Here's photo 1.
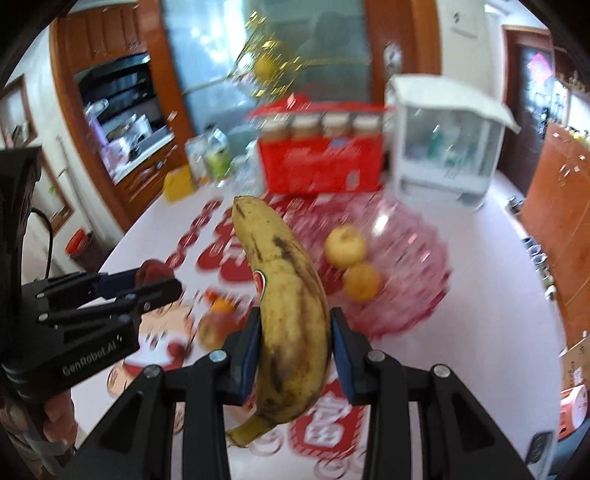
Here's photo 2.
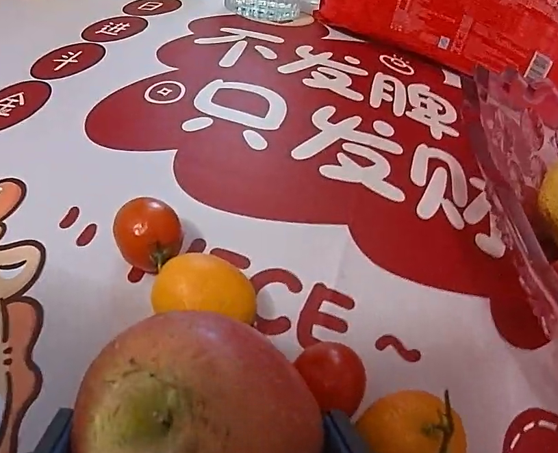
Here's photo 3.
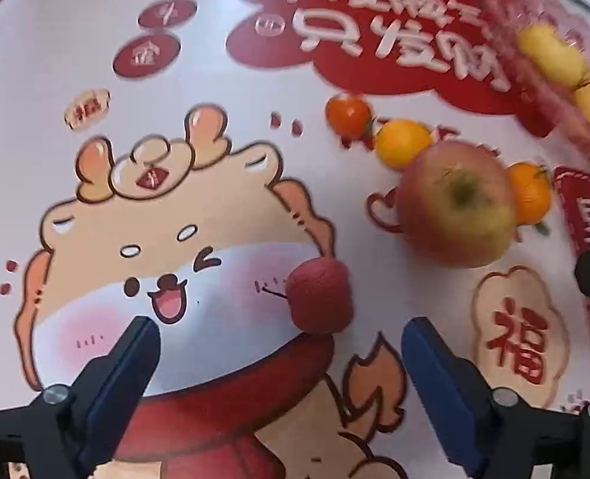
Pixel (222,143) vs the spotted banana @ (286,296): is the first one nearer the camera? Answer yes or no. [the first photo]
no
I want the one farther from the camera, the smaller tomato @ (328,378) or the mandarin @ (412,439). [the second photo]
the smaller tomato
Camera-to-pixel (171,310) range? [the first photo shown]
around 0.364 m
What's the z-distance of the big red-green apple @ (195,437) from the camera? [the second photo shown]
around 0.075 m
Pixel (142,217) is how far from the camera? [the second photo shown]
around 0.150 m
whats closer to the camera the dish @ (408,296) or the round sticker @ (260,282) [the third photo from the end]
the round sticker
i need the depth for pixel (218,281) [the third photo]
around 0.172 m
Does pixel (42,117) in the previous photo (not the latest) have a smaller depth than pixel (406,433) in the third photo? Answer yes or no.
no
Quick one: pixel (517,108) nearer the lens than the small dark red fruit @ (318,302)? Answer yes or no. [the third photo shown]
no
